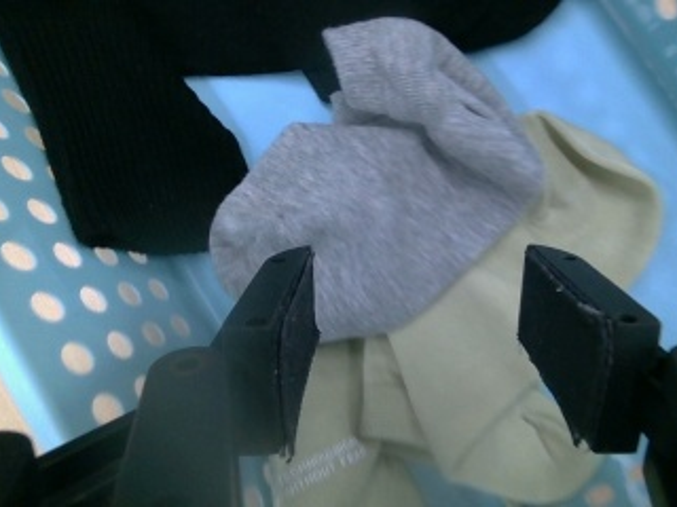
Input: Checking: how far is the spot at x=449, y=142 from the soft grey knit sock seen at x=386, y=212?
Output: Approx. 3.1 cm
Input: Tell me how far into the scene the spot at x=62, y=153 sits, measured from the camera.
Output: Approx. 15.4 cm
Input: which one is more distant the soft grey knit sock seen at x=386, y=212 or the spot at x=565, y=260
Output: The soft grey knit sock seen at x=386, y=212
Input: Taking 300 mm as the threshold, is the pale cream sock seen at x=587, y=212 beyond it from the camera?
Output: Nope
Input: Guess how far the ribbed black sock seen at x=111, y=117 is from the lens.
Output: Approx. 16.6 cm
